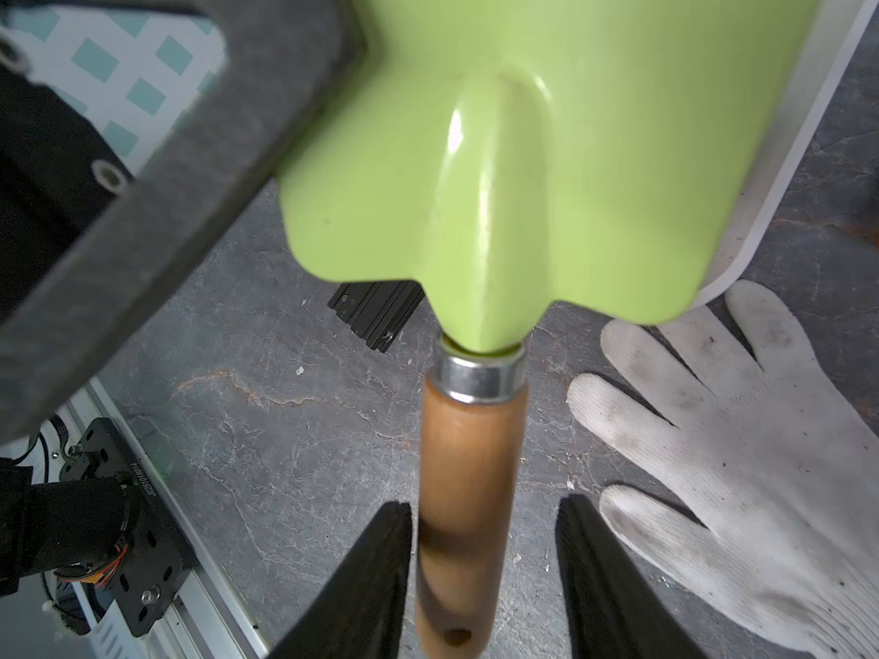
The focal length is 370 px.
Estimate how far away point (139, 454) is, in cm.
36.3
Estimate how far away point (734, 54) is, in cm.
4.6
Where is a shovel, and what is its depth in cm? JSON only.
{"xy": [526, 156], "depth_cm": 5.4}
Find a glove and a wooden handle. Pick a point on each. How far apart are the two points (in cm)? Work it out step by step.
Glove: pixel (816, 559), depth ≈ 18.3 cm
Wooden handle: pixel (471, 435), depth ≈ 7.2 cm
Offset across the image ≈ 19.0 cm
Depth offset = 18.3 − 7.2 = 11.1 cm
Straight-line distance = √(offset across the image² + depth offset²) = √(19.0² + 11.1²) = 22.0 cm
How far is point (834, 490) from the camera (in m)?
0.19
